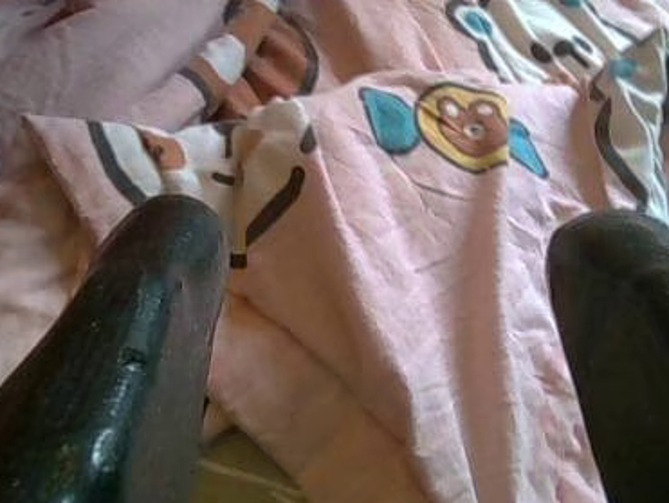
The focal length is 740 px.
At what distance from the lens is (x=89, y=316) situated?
0.071 meters

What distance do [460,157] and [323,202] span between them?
0.117 m

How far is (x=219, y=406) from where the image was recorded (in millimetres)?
388

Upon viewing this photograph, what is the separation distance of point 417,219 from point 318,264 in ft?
0.260

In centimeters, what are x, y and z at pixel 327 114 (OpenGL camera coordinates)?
(-0.5, 8.3, -43.8)

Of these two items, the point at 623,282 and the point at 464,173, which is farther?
the point at 464,173

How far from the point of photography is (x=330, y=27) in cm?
59.9

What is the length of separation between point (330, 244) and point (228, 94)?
0.194 meters

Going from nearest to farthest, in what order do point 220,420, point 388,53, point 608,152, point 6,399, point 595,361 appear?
1. point 6,399
2. point 595,361
3. point 220,420
4. point 608,152
5. point 388,53

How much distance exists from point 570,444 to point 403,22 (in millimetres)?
368

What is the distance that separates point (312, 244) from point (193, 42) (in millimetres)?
220

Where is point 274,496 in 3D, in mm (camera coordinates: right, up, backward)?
(-32, -130, -397)

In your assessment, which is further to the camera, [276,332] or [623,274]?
[276,332]

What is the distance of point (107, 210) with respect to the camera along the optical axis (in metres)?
0.401

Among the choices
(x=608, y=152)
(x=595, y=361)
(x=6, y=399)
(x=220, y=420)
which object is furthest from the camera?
(x=608, y=152)

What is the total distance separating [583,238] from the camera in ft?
0.317

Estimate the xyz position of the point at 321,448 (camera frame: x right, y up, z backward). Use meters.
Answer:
(-0.007, -0.103, -0.391)

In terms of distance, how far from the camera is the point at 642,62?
533 millimetres

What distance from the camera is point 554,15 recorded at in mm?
680

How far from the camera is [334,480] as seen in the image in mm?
387

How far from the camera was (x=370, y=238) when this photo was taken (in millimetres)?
406

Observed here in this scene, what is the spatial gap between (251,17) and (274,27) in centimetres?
2.4

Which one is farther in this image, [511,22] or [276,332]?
[511,22]
